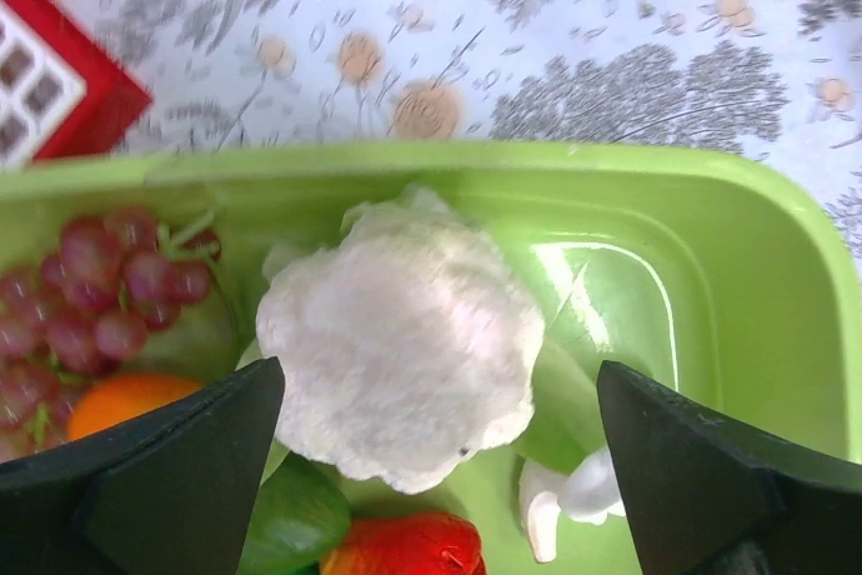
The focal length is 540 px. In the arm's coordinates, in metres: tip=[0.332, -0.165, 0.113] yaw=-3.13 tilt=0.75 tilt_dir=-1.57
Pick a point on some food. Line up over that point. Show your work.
Food: at (409, 556)
Where the gripper would land: (438, 364)
Offset right in the image ~ -0.012 m
Offset up in the image ~ -0.095 m
Image right, in the arm's axes = (cos(yaw), sin(yaw)) = (cos(-3.13), sin(-3.13)) = (-1.000, -0.012)
Image up, in the arm's axes = (-sin(yaw), cos(yaw)) = (0.012, -1.000)
Move = offset right * image right + offset up * image up = -0.012 * (-1.000, -0.012) + (-0.095) * (0.012, -1.000) = (0.011, 0.095) m
Goal = tip + move = (0.332, -0.165) + (0.011, 0.095) = (0.343, -0.070) m
Distance to move = sqrt(0.011**2 + 0.095**2) = 0.096 m
Lined up to begin with (within 0.02 m)? 0.096 >= 0.02, so no
